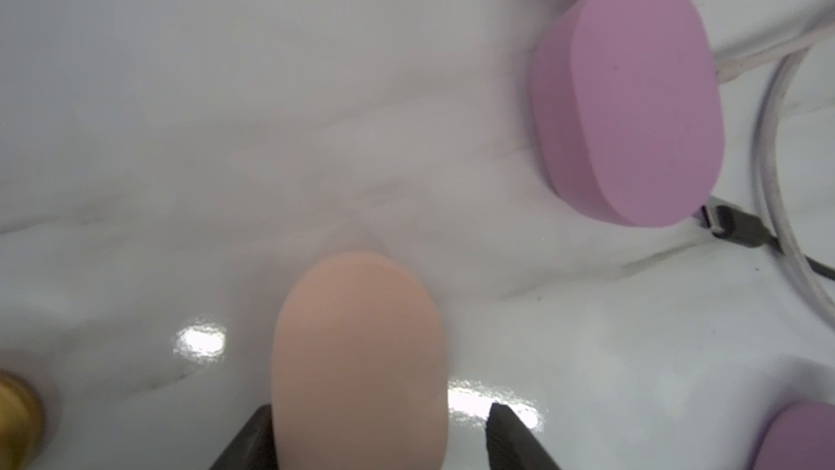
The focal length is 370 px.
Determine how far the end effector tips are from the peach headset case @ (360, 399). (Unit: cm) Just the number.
1.8
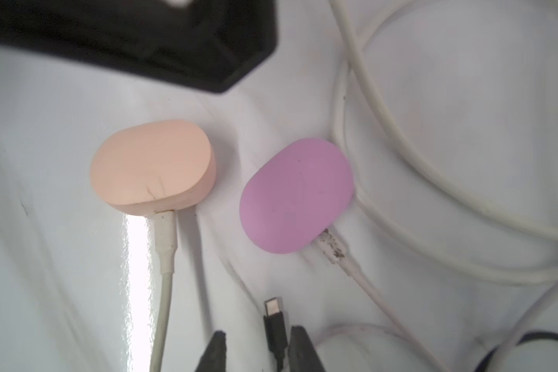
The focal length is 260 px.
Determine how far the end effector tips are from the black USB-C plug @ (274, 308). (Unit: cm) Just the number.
4.1
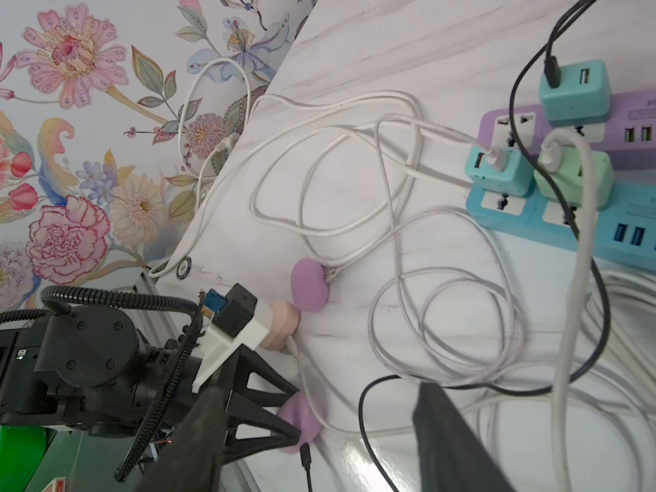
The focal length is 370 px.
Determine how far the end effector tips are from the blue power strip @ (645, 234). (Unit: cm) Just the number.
27.6
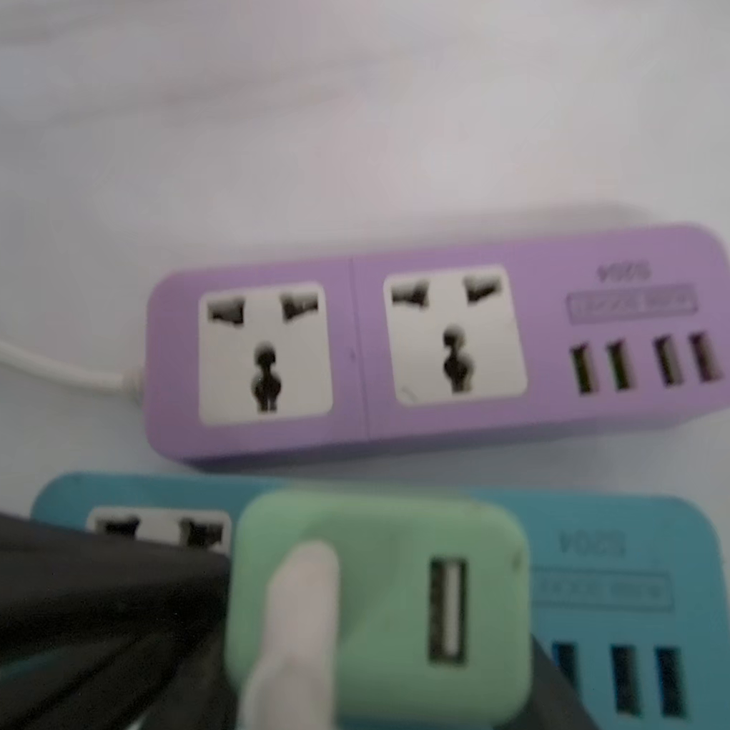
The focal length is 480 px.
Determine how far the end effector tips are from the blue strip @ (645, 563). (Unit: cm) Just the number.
6.9
